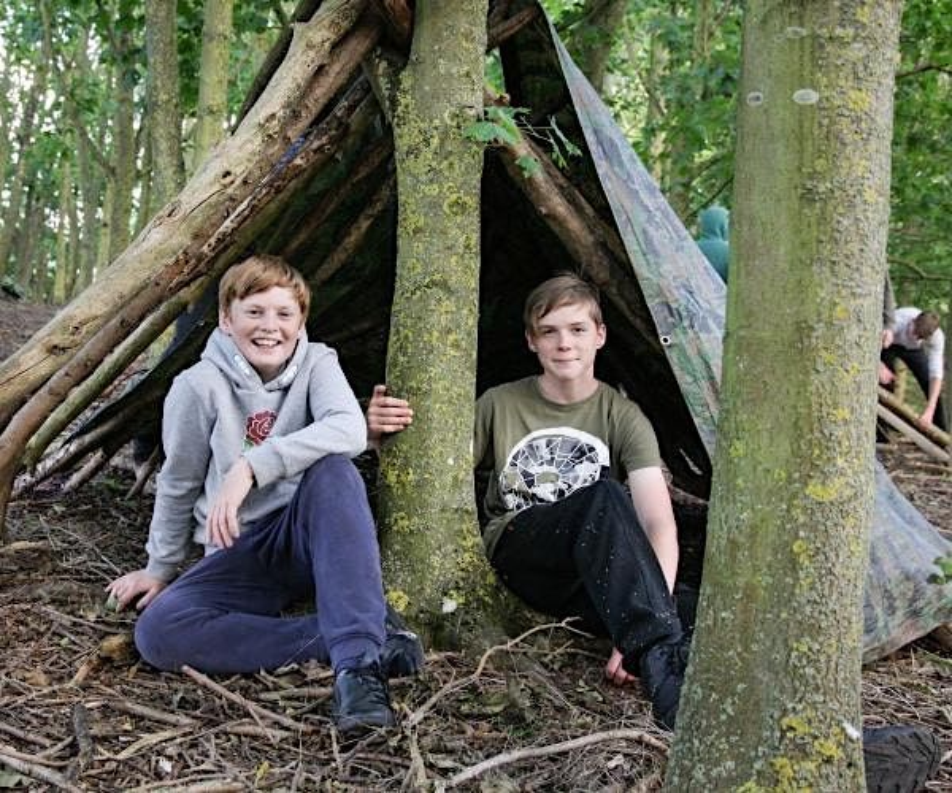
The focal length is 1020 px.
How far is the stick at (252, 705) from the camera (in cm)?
244.9
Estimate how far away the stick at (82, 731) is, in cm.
223.2
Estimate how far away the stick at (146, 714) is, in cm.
238.3
